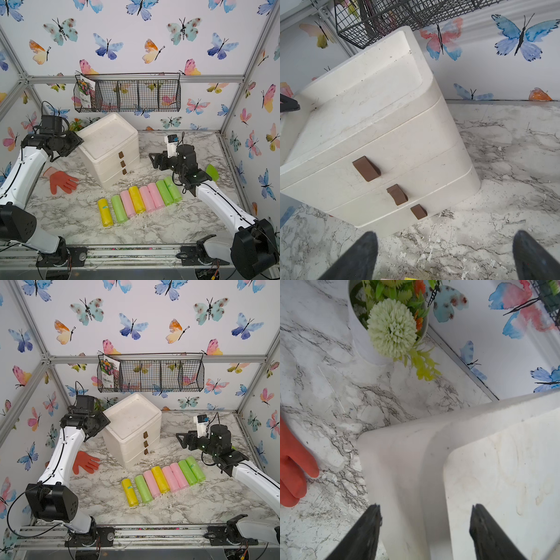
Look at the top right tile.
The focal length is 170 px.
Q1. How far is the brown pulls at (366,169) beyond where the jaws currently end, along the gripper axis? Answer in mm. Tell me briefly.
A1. Approximately 130 mm.

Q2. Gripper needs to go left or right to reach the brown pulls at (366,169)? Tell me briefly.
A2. That's left.

